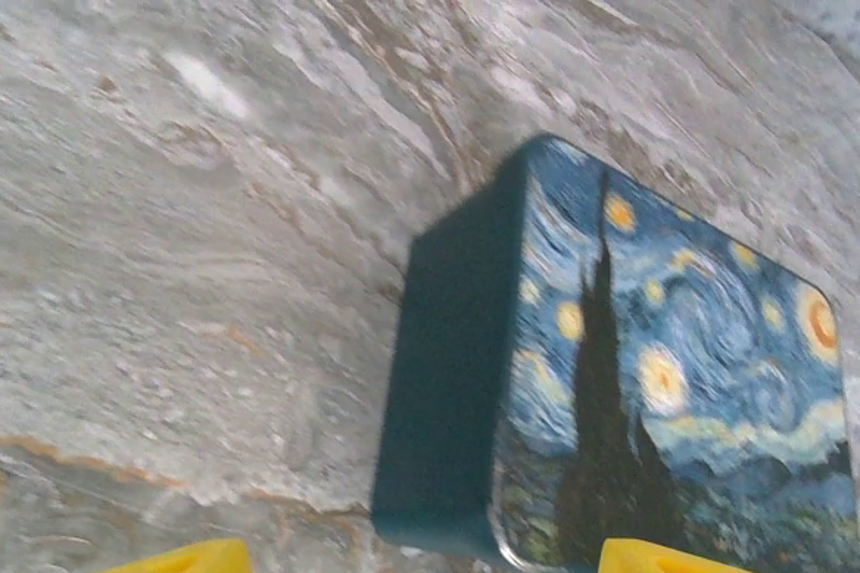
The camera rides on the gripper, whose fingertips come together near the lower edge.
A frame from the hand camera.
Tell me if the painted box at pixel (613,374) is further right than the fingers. yes
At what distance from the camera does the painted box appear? approx. 0.168m
